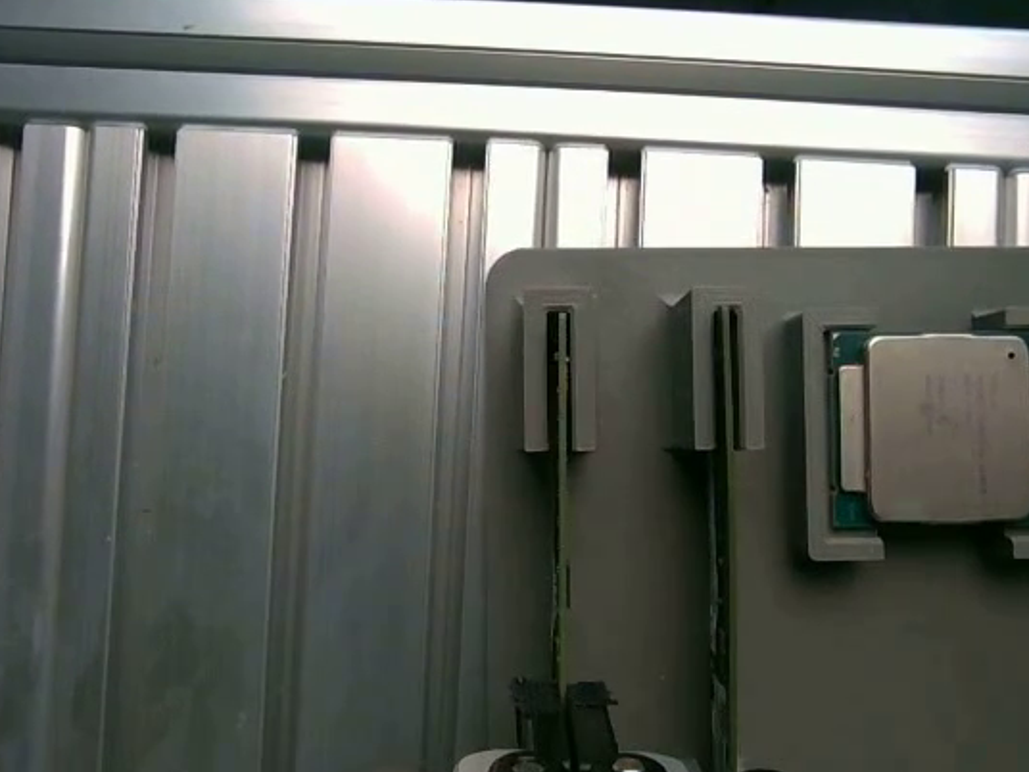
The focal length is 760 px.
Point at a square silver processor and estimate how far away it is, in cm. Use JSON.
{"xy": [951, 419], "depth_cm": 17.1}
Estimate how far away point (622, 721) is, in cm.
18.0
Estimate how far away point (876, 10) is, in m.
1.09
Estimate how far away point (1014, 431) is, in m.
0.17
